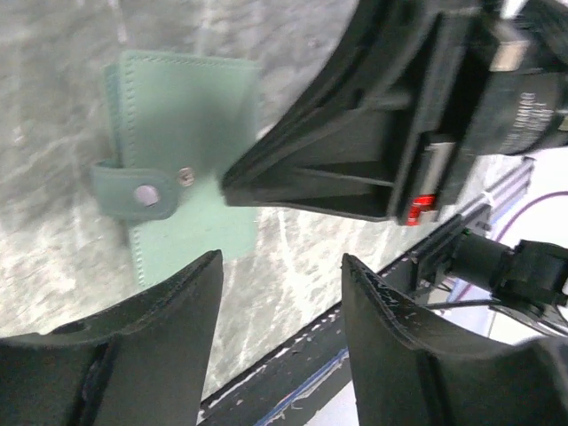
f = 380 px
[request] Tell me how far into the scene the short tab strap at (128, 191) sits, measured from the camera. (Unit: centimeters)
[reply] 15.2 cm or so.
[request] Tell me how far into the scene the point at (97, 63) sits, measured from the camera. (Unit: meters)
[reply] The camera is 0.162 m from the point at (97, 63).
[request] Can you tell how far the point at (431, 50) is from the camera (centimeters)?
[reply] Its depth is about 12.3 cm.
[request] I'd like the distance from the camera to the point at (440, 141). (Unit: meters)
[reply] Maybe 0.146 m.
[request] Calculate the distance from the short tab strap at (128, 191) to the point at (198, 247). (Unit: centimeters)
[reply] Roughly 5.1 cm.
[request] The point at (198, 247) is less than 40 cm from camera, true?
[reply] Yes
